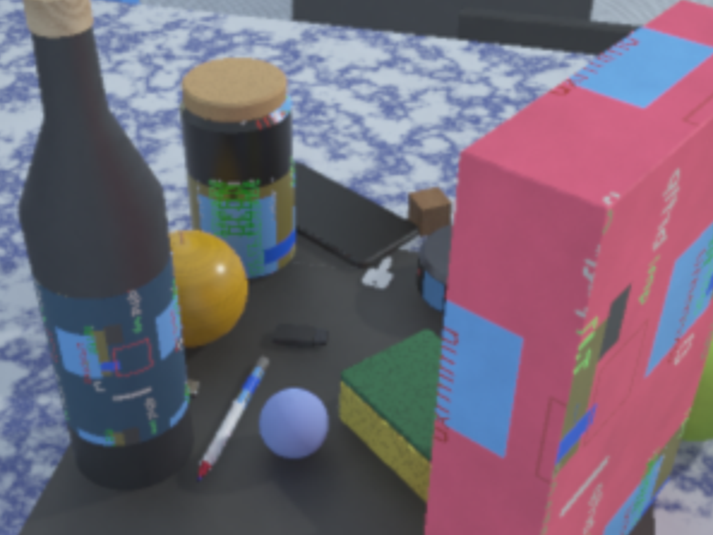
> From the camera's point of view, is the pen at [231, 418] or the bottle at [102, 260] farther away?
the pen
> From the camera's point of view, is pixel [574, 495] or pixel [226, 303] farther away?
pixel [226, 303]
> From the camera's point of view, is the jar at [241, 159] or pixel [56, 325] farther away?
the jar at [241, 159]
> From the camera's point of view, is pixel [651, 409] or pixel [246, 183] farther away?
pixel [246, 183]
